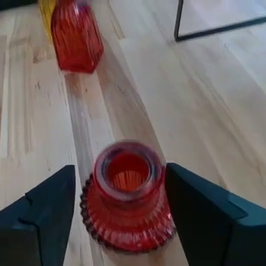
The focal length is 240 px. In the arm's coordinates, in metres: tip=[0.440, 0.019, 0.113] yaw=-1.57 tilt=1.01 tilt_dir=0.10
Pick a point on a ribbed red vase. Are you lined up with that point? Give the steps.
Ribbed red vase: at (129, 199)
Going straight down, the gripper lands at: (121, 173)
Error right in the image ≈ 0.003 m
Error up in the image ≈ -0.012 m
Image right, in the arm's axes = (cos(yaw), sin(yaw)) = (cos(-1.57), sin(-1.57)) = (0.001, -1.000)
Image up, in the arm's axes = (-sin(yaw), cos(yaw)) = (1.000, 0.001)
Move = error right × image right + error up × image up = 0.003 × (0.001, -1.000) + (-0.012) × (1.000, 0.001) = (-0.012, -0.003) m
New position = tip + move = (0.440, 0.019) + (-0.012, -0.003) = (0.428, 0.016) m
Distance to move = √((-0.012)² + (-0.003)²) = 0.012 m
Lined up (within 0.02 m)? 0.012 < 0.02, so yes
